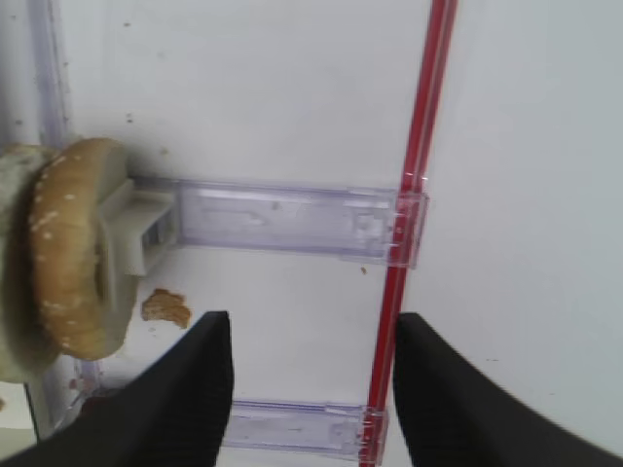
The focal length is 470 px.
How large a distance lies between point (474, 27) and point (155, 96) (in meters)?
0.136

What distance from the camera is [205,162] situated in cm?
21.9

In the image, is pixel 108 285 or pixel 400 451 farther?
pixel 400 451

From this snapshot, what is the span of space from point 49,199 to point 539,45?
192 millimetres

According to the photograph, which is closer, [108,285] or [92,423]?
[92,423]

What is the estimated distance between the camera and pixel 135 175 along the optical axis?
0.222m

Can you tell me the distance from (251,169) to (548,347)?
0.182 metres

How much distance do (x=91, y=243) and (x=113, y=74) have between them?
86 mm

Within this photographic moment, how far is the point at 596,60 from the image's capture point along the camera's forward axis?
0.640 feet

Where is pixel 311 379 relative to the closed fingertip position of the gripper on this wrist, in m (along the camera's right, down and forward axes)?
(-0.002, 0.058, 0.150)

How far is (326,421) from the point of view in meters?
0.281

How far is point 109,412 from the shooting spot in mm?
75

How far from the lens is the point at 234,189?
224 millimetres

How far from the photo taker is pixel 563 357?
257 millimetres

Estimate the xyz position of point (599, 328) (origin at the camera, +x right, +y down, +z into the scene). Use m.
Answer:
(0.148, 0.057, 0.249)

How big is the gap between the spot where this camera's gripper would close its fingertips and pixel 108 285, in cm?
9.3

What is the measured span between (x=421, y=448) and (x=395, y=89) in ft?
0.485

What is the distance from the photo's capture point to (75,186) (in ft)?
0.510

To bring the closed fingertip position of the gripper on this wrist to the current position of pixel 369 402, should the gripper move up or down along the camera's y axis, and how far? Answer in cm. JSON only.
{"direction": "down", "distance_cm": 7.2}

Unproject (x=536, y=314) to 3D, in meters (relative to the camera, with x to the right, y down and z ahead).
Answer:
(0.115, 0.049, 0.247)

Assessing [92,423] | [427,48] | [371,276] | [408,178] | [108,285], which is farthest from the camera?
[371,276]

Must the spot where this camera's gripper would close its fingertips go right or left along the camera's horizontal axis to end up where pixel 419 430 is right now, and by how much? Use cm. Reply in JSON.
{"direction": "right", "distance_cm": 2.1}

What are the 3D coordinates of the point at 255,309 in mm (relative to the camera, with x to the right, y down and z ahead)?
(-31, 48, 251)

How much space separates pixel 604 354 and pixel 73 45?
298 millimetres

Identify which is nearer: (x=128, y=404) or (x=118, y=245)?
(x=128, y=404)

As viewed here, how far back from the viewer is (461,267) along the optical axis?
237mm

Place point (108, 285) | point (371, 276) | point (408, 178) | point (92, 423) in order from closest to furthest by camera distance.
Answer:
point (92, 423) → point (108, 285) → point (408, 178) → point (371, 276)
